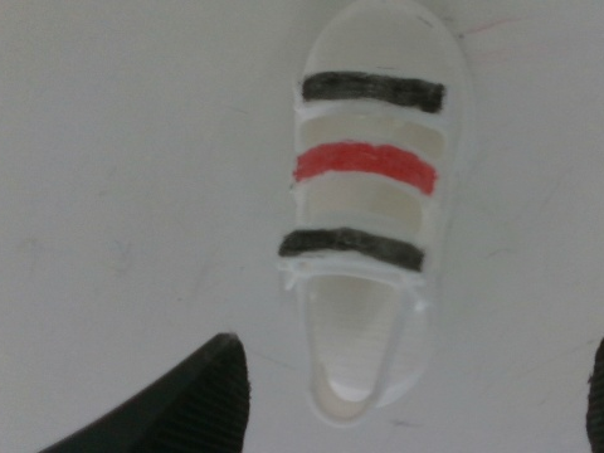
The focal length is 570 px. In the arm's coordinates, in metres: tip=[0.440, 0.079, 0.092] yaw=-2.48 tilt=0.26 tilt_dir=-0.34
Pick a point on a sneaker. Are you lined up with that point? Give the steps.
Sneaker: at (365, 206)
Where the gripper would land: (436, 291)
Offset right in the image ~ -0.016 m
Offset up in the image ~ 0.034 m
Image right, in the arm's axes = (cos(yaw), sin(yaw)) = (cos(-2.48), sin(-2.48)) = (-0.789, -0.614)
Image up, in the arm's axes = (-sin(yaw), cos(yaw)) = (0.614, -0.789)
Move = offset right * image right + offset up * image up = -0.016 * (-0.789, -0.614) + 0.034 * (0.614, -0.789) = (0.034, -0.017) m
Target = tip + move = (0.440, 0.079) + (0.034, -0.017) = (0.474, 0.062) m
Distance to move = sqrt(0.034**2 + (-0.017)**2) = 0.038 m
Lined up (within 0.02 m)? 0.038 >= 0.02, so no
